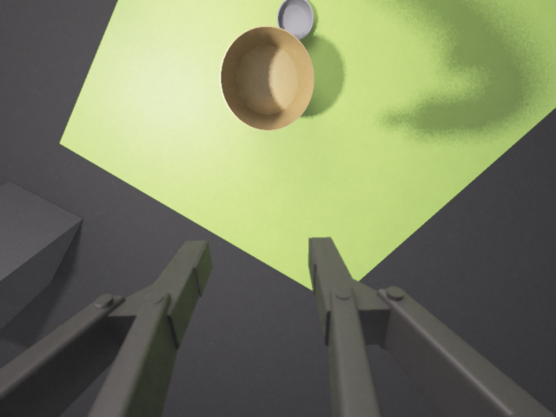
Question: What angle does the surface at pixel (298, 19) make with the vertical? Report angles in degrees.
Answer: About 90 degrees.

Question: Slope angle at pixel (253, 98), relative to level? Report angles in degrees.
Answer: About 0 degrees.

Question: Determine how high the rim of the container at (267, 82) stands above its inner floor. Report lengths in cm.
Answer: About 14.8 cm.

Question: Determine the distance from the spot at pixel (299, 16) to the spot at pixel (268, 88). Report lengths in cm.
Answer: About 12.3 cm.

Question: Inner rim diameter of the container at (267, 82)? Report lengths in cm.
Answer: About 12.4 cm.

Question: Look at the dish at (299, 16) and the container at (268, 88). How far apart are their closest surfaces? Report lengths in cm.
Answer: About 1.4 cm.

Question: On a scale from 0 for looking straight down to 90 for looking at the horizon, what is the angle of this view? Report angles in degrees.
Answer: About 27 degrees.

